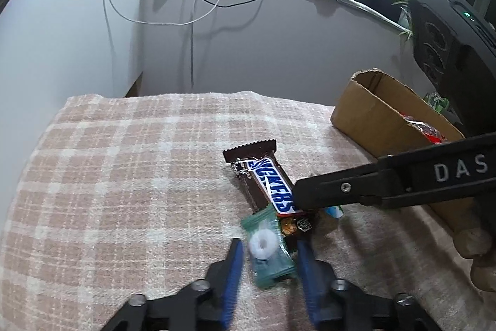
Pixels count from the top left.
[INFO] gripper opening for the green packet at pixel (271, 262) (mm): 21
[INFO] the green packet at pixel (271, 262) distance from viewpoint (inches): 4.5
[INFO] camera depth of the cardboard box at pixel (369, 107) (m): 0.188
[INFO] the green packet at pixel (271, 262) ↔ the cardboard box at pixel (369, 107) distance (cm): 17.3
